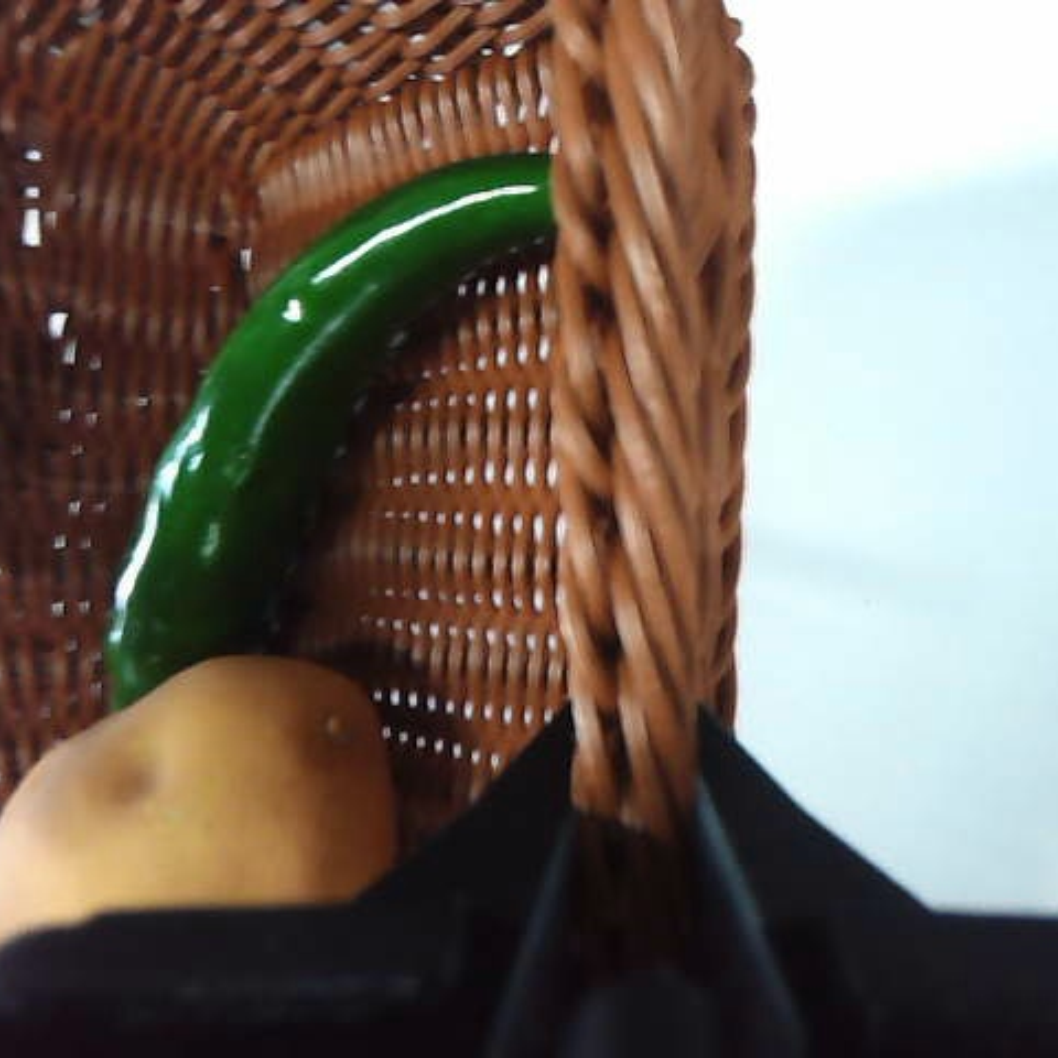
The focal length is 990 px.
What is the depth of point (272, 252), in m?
0.232
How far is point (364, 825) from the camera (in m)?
0.176
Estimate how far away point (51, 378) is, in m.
0.219
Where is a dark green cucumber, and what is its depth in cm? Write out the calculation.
Pixel: (287, 422)
Edges: (110, 678), (476, 159)
Size in pixels = √((476 − 110)² + (678 − 159)²) = 635 px
True size ≈ 12.0 cm
Depth = focal length × true size ÷ size in pixels = 990 × 12.0 ÷ 635 = 18.7 cm
